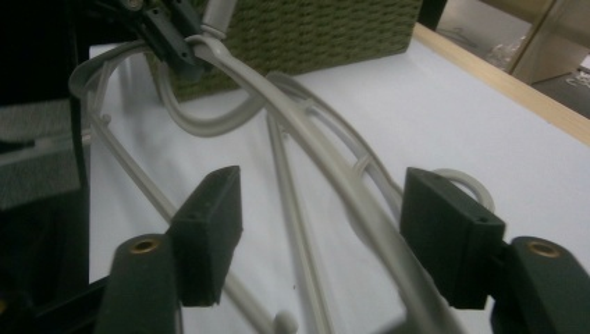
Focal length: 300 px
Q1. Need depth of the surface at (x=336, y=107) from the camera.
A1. 37.3cm

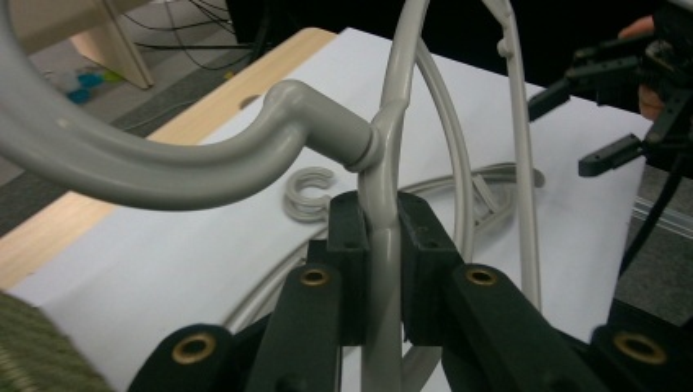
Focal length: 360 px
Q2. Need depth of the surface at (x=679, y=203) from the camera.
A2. 109.2cm

